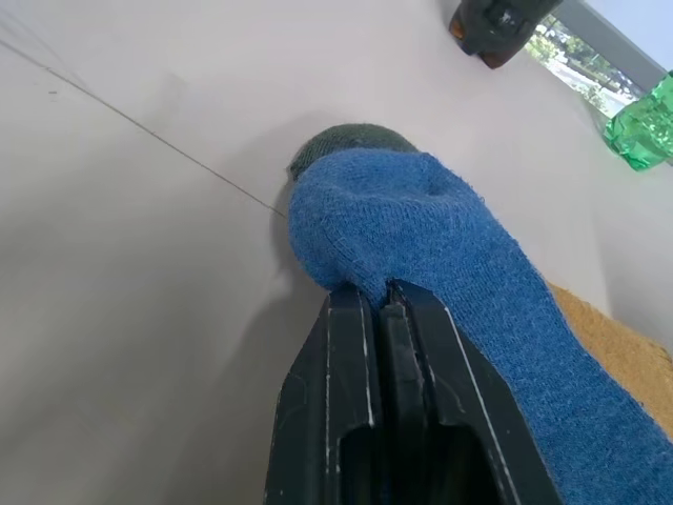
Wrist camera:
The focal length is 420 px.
- Estimate the camera's range to the spot at pixel (192,312). Report lengths in meters. Round it. Return JSON.
- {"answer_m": 0.10}
- how far apart the spot at pixel (370,207) and the spot at pixel (648,481)
Report lengths in meters. Round it. Return JSON.
- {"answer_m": 0.09}
- what is distance between the spot at pixel (595,386) and the spot at pixel (232,345)
Report lengths in meters. Round it. Return JSON.
- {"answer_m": 0.09}
- What's the camera depth reading for the spot at pixel (595,386) in meters? Round it. Return JSON.
- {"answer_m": 0.10}
- From where this photo was taken, how far away is the spot at pixel (648,481) in meters? Round it. Return JSON.
- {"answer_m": 0.09}
- Which of these is closer to the viewer: the spot at pixel (67,255) or the spot at pixel (179,183)? Return JSON.
- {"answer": "spot at pixel (67,255)"}
